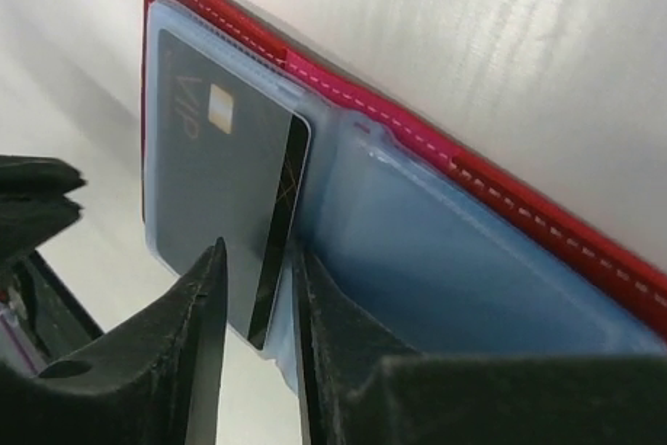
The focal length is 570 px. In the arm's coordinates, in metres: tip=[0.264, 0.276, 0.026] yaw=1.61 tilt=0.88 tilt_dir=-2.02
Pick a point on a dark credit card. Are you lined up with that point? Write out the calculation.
Dark credit card: at (231, 150)
Going straight down, the gripper lands at: (270, 252)
Error right in the picture ≈ -0.013 m
Error up in the picture ≈ 0.026 m
Picture right, in the arm's axes = (cos(yaw), sin(yaw)) = (cos(1.61), sin(1.61)) = (-0.039, 0.999)
Picture up, in the arm's axes = (-sin(yaw), cos(yaw)) = (-0.999, -0.039)
Move = error right * picture right + error up * picture up = -0.013 * (-0.039, 0.999) + 0.026 * (-0.999, -0.039) = (-0.025, -0.014) m
New position = tip + move = (0.264, 0.276) + (-0.025, -0.014) = (0.239, 0.262) m
Length of the move = sqrt((-0.025)^2 + (-0.014)^2) = 0.029 m
Lined up (within 0.02 m)? 0.029 >= 0.02, so no
